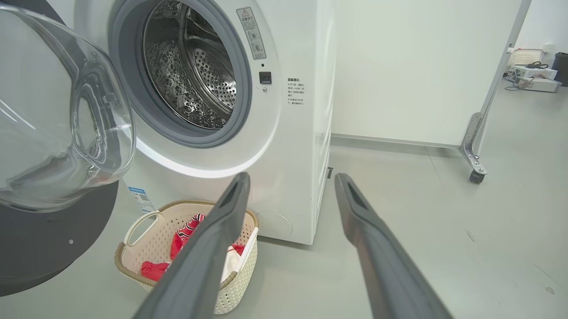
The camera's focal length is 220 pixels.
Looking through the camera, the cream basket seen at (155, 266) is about 461 mm away.
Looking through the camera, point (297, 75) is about 332 mm away.
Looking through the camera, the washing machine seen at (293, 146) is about 395 mm away.
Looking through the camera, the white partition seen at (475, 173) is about 765 mm away.
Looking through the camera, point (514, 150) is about 940 mm away.
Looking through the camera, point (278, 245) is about 582 mm away.
